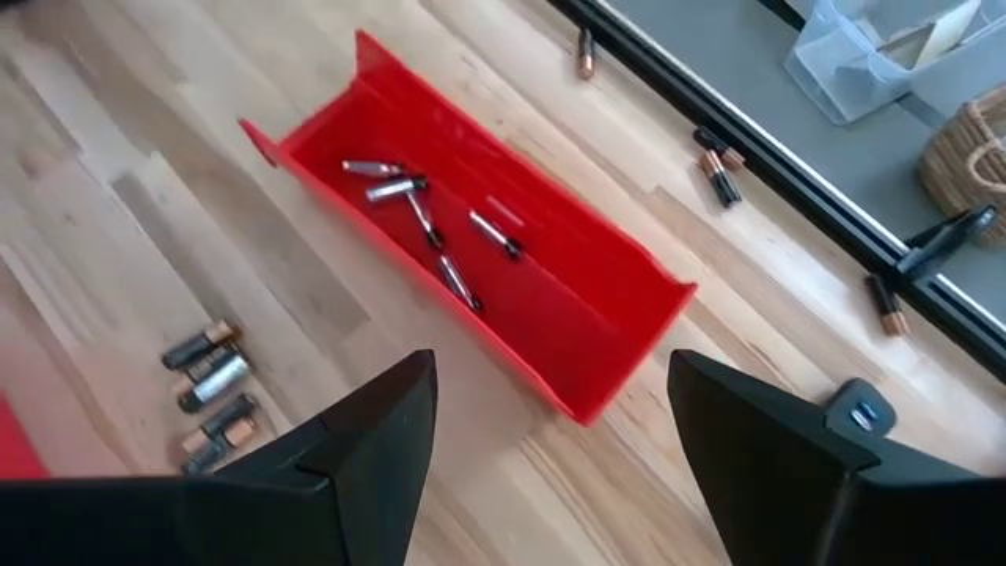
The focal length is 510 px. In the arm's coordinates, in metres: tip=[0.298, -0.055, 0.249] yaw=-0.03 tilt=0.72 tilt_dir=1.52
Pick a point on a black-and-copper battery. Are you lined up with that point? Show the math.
Black-and-copper battery: at (222, 330)
Spot straight below the gripper: (519, 444)
Gap right in the picture ≈ -0.212 m
Gap up in the picture ≈ 0.074 m
Picture right, in the arm's axes = (cos(yaw), sin(yaw)) = (cos(-0.03), sin(-0.03)) = (1.000, -0.030)
Picture up, in the arm's axes = (-sin(yaw), cos(yaw)) = (0.030, 1.000)
Move = gap right · picture right + gap up · picture up = -0.212 · (1.000, -0.030) + 0.074 · (0.030, 1.000) = (-0.210, 0.080) m
Target = tip + move = (0.298, -0.055) + (-0.210, 0.080) = (0.088, 0.025) m
Distance to move = √((-0.210)² + 0.080²) = 0.225 m
Lined up (within 0.02 m)? 0.225 ≥ 0.02, so no
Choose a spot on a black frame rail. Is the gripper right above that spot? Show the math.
Black frame rail: at (877, 250)
Spot straight below the gripper: (519, 444)
Gap right in the picture ≈ 0.280 m
Gap up in the picture ≈ 0.146 m
Picture right, in the arm's axes = (cos(yaw), sin(yaw)) = (cos(-0.03), sin(-0.03)) = (1.000, -0.030)
Picture up, in the arm's axes = (-sin(yaw), cos(yaw)) = (0.030, 1.000)
Move = gap right · picture right + gap up · picture up = 0.280 · (1.000, -0.030) + 0.146 · (0.030, 1.000) = (0.284, 0.138) m
Target = tip + move = (0.298, -0.055) + (0.284, 0.138) = (0.582, 0.083) m
Distance to move = √(0.284² + 0.138²) = 0.316 m
Lined up (within 0.02 m)? 0.316 ≥ 0.02, so no
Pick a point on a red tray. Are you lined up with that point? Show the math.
Red tray: at (585, 301)
Spot straight below the gripper: (519, 444)
Gap right in the picture ≈ 0.048 m
Gap up in the picture ≈ 0.103 m
Picture right, in the arm's axes = (cos(yaw), sin(yaw)) = (cos(-0.03), sin(-0.03)) = (1.000, -0.030)
Picture up, in the arm's axes = (-sin(yaw), cos(yaw)) = (0.030, 1.000)
Move = gap right · picture right + gap up · picture up = 0.048 · (1.000, -0.030) + 0.103 · (0.030, 1.000) = (0.051, 0.102) m
Target = tip + move = (0.298, -0.055) + (0.051, 0.102) = (0.349, 0.047) m
Distance to move = √(0.051² + 0.102²) = 0.114 m
Lined up (within 0.02 m)? 0.114 ≥ 0.02, so no
